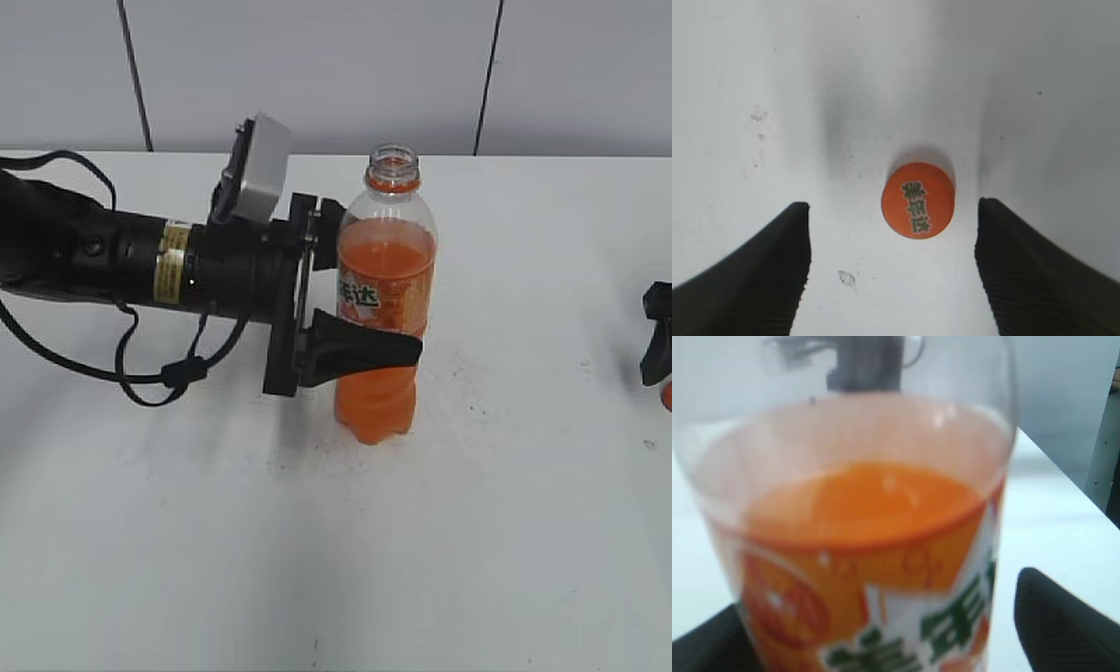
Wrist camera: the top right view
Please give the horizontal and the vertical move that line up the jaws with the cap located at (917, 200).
0.9 cm to the right; 0.7 cm up
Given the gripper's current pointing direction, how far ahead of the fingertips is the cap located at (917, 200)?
0.6 cm
